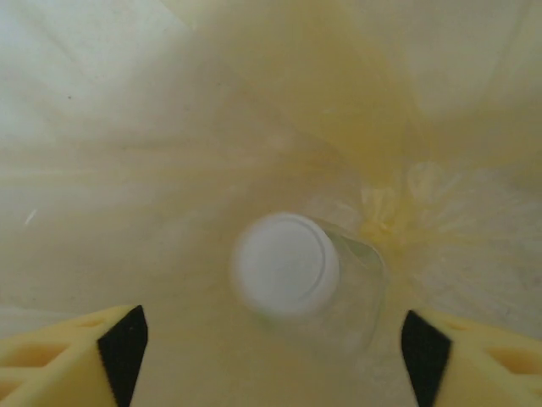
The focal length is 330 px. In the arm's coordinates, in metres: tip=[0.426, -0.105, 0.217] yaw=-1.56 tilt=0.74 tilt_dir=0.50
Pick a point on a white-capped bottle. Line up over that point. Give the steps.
White-capped bottle: at (334, 290)
Spot straight below the gripper: (366, 282)
Error right in the picture ~ -0.026 m
Error up in the picture ~ -0.007 m
Picture right, in the arm's axes = (cos(yaw), sin(yaw)) = (cos(-1.56), sin(-1.56)) = (0.011, -1.000)
Picture up, in the arm's axes = (-sin(yaw), cos(yaw)) = (1.000, 0.011)
Move = error right * picture right + error up * picture up = -0.026 * (0.011, -1.000) + (-0.007) * (1.000, 0.011) = (-0.007, 0.026) m
Target = tip + move = (0.426, -0.105) + (-0.007, 0.026) = (0.419, -0.079) m
Length of the move = sqrt((-0.007)**2 + 0.026**2) = 0.027 m
Lined up before the move (within 0.02 m)? 0.027 >= 0.02, so no
